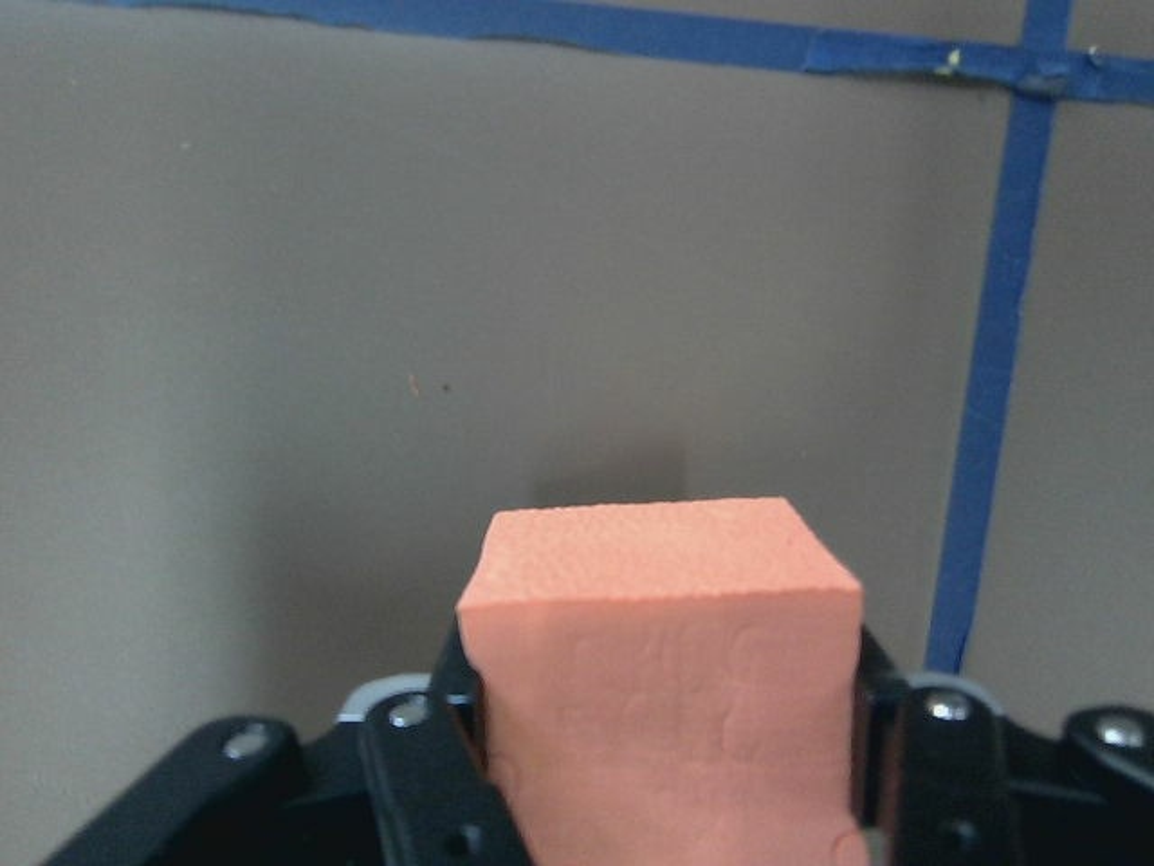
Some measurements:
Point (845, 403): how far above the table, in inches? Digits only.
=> 0.0
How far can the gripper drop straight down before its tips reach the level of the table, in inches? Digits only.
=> 1.5
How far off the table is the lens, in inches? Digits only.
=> 7.6
